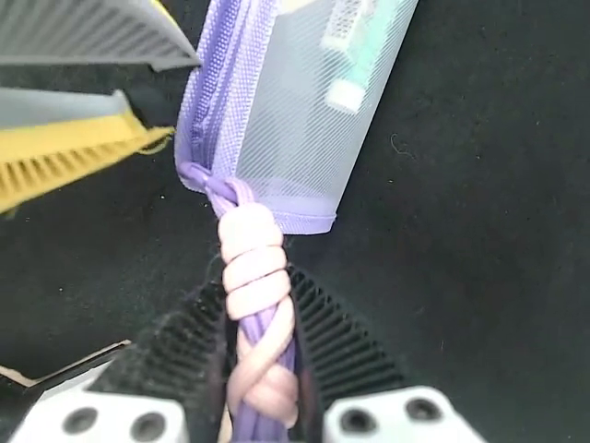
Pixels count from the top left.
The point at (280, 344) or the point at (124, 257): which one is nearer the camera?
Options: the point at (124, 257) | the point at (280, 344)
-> the point at (280, 344)
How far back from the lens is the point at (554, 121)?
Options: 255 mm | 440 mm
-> 255 mm
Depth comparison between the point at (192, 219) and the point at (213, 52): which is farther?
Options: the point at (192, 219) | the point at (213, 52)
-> the point at (192, 219)
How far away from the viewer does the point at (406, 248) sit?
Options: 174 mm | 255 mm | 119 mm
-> 255 mm
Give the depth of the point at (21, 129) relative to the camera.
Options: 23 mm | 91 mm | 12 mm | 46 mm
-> 91 mm
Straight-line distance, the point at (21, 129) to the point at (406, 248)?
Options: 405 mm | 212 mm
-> 212 mm
